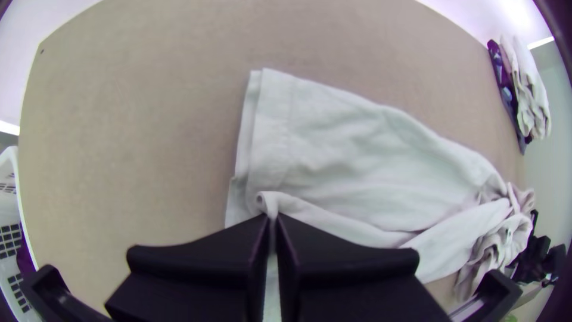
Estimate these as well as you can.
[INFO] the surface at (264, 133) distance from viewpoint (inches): 5
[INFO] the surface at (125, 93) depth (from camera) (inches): 5
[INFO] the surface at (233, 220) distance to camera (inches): 5
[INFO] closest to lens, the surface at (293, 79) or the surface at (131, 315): surface at (131, 315)
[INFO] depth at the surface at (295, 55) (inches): 5
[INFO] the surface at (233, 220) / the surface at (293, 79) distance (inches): 4
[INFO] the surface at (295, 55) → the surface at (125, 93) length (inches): 5
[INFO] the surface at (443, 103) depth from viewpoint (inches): 7
